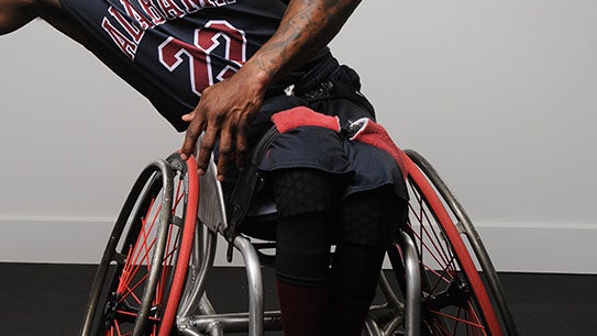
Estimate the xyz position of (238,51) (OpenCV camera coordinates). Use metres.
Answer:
(-0.12, -0.23, 2.13)

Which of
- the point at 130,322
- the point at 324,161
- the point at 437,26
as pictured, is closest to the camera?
the point at 324,161

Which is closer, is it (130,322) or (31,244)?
(130,322)

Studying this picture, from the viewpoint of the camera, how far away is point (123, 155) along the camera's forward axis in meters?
3.49

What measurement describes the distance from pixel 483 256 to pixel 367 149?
0.88 ft

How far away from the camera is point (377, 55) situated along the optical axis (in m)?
3.44

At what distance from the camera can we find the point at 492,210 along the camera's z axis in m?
3.56

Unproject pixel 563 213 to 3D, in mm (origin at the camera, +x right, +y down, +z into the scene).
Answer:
(825, 142, 3565)

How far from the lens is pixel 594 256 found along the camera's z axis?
356 centimetres

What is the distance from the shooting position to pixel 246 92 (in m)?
1.83

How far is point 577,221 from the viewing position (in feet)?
11.7

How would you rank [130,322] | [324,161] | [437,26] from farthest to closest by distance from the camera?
[437,26] > [130,322] > [324,161]

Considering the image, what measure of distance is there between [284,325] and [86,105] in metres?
1.74

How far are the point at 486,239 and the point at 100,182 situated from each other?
1.24 m

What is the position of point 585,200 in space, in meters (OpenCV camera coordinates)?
(0.89, 0.10, 3.56)

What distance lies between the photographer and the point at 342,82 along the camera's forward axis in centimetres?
216

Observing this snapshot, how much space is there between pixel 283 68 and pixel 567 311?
1.61 metres

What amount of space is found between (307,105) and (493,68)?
1514 mm

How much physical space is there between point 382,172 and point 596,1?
182cm

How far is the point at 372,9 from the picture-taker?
341 cm

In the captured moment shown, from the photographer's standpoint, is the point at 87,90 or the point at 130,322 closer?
the point at 130,322

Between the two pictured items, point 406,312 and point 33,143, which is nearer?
point 406,312

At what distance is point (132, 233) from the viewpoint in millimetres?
2175
